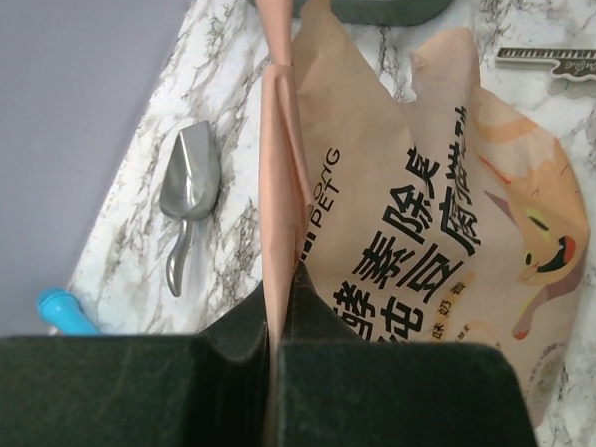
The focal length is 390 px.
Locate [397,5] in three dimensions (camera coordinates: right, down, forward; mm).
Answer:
(104, -227, 402)

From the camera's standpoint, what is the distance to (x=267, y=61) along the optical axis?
0.546 m

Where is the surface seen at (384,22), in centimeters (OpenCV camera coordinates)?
(10.1, -23.4, 45.1)

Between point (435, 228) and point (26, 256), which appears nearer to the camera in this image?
point (435, 228)

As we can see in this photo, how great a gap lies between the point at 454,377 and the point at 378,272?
0.448 ft

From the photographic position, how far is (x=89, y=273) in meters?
0.604

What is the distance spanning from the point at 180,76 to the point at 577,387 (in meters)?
0.643

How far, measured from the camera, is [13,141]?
52.9 centimetres

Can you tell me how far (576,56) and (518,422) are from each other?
42.3 centimetres

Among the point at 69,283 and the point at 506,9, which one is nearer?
the point at 506,9

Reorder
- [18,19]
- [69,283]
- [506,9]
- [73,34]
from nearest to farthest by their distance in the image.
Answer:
[506,9] < [18,19] < [73,34] < [69,283]

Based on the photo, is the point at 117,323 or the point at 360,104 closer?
the point at 360,104

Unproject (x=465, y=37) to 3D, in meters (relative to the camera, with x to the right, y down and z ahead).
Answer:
(0.106, -0.118, 0.243)

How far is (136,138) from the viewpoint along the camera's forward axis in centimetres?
64.6

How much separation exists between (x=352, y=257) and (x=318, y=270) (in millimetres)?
16

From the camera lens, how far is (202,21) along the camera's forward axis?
0.652 m

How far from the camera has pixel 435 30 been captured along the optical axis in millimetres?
431

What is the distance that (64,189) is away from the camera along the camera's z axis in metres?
0.594

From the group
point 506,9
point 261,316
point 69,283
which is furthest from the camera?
point 69,283

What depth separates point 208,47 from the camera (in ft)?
2.044

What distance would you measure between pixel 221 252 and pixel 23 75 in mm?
357

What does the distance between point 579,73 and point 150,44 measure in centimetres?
60.8

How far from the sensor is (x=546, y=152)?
24.3cm
